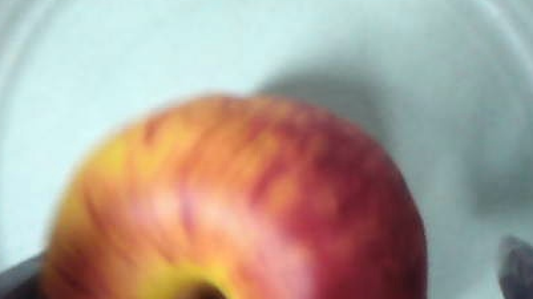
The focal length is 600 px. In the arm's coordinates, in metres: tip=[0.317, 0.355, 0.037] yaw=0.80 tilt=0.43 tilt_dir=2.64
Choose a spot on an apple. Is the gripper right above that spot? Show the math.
Apple: pixel (239, 274)
Going straight down, the gripper lands at: (295, 253)
Error right in the image: about -0.002 m
Error up in the image: about 0.005 m, ignoring height (the point only appears below the landing spot because of the viewpoint)
Image right, in the arm's axes = (cos(yaw), sin(yaw)) = (cos(0.80), sin(0.80)) = (0.697, 0.717)
Image up, in the arm's axes = (-sin(yaw), cos(yaw)) = (-0.717, 0.697)
Move = error right * image right + error up * image up = -0.002 * (0.697, 0.717) + 0.005 * (-0.717, 0.697) = (-0.005, 0.002) m
New position = tip + move = (0.317, 0.355) + (-0.005, 0.002) = (0.312, 0.357) m
Length of the move = sqrt((-0.005)^2 + 0.002^2) = 0.005 m
Lined up (within 0.02 m)? 0.005 < 0.02, so yes
